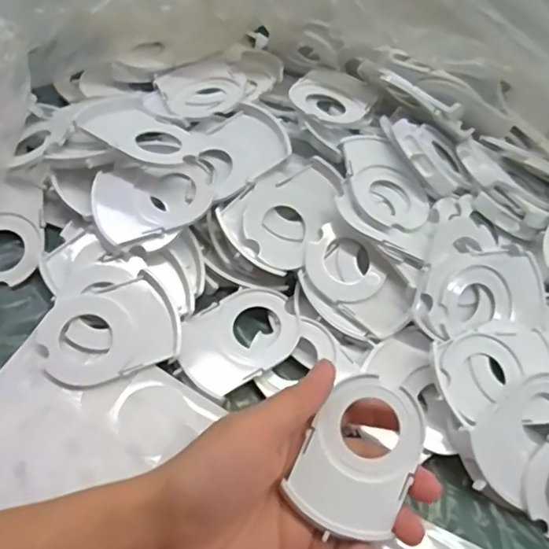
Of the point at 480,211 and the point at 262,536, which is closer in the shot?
the point at 262,536

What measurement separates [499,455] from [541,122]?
28.6 centimetres

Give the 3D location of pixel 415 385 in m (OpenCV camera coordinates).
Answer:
(0.084, 0.066, 0.344)

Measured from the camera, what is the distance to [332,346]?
35.0 cm

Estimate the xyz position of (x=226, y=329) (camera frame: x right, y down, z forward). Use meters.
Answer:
(-0.030, 0.034, 0.355)

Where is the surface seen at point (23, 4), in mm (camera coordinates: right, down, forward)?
(-168, -180, 385)

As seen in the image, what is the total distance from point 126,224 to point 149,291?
4.5 centimetres

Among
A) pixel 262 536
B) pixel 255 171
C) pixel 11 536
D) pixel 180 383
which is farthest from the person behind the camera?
pixel 255 171

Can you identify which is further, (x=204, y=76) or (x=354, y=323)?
(x=204, y=76)

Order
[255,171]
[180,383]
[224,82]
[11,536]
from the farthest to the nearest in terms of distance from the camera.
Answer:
[224,82]
[255,171]
[180,383]
[11,536]

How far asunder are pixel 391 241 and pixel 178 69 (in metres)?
0.212

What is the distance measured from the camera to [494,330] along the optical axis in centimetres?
34.8

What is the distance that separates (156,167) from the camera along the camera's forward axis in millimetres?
375

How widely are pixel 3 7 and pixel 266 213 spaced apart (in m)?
0.216

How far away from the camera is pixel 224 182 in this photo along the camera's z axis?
1.220 ft

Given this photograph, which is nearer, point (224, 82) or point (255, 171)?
point (255, 171)

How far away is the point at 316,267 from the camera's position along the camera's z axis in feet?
1.204

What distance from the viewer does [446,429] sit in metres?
0.331

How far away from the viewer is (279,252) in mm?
364

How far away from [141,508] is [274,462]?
0.202 feet

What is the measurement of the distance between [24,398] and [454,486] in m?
0.247

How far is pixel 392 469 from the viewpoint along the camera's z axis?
0.283 m

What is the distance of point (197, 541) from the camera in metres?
0.252
